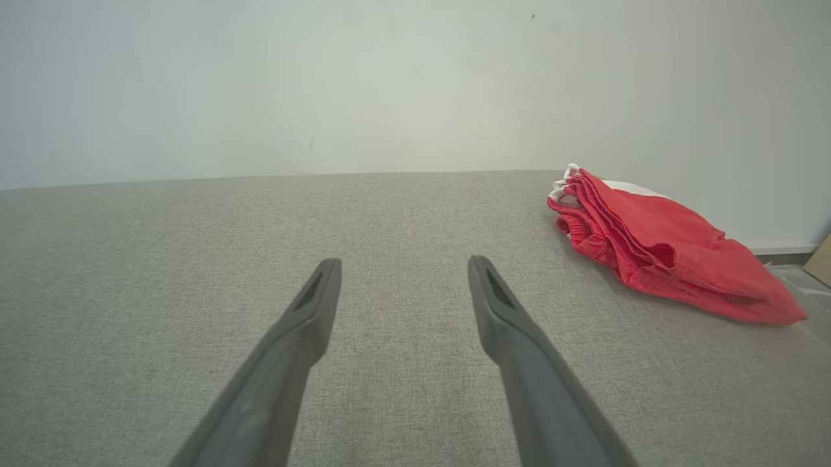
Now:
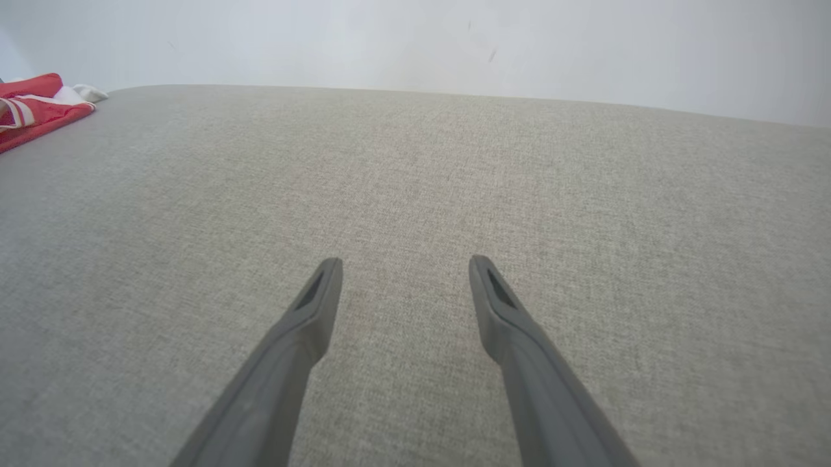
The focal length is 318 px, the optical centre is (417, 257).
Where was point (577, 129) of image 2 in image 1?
[340, 192]
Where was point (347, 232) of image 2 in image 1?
[186, 268]
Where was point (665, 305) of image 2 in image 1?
[350, 268]
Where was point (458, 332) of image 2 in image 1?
[247, 298]
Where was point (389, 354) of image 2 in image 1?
[210, 315]
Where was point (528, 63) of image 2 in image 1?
[335, 148]
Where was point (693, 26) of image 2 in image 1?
[428, 118]
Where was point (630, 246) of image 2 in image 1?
[343, 247]
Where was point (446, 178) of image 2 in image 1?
[252, 230]
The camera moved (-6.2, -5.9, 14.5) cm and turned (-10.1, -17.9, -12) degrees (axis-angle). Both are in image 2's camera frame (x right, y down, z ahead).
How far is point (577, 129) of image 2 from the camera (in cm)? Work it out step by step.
Match in image 1: (340, 192)
Lens distortion: small
With the camera's turn undone = (340, 192) rotated by (10.1, 17.9, 12) degrees = (461, 128)
Disparity in x = 461 - 577 = -116 px
Pixels from centre = 461 - 417 = 44 px
Depth = (focal length * move right - pixels from centre * move ahead) / disparity = (318 * (-6.2) - 44 * 14.5) / (-116) = (-1971.6 - 638) / (-116) = -2609.6 / (-116) = 22.5 cm
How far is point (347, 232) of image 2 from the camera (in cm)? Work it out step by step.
Match in image 1: (186, 268)
Lens distortion: small
With the camera's turn undone = (186, 268) rotated by (10.1, 17.9, 12) degrees = (317, 182)
Disparity in y = 182 - 232 = -50 px
Pixels from centre = 182 - 257 = -75 px
Depth = (focal length * move down - pixels from centre * move ahead) / disparity = (318 * (-5.9) - (-75) * 14.5) / (-50) = (-1876.2 - (-1087.5)) / (-50) = -788.7 / (-50) = 15.8 cm
